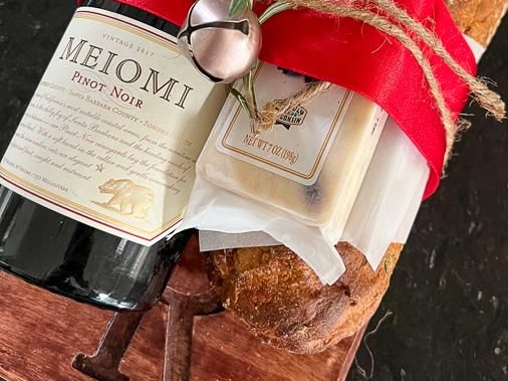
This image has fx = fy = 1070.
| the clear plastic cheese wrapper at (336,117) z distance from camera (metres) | 0.491 |
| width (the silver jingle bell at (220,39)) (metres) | 0.037 |
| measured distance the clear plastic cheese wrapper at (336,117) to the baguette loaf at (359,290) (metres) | 0.088 |
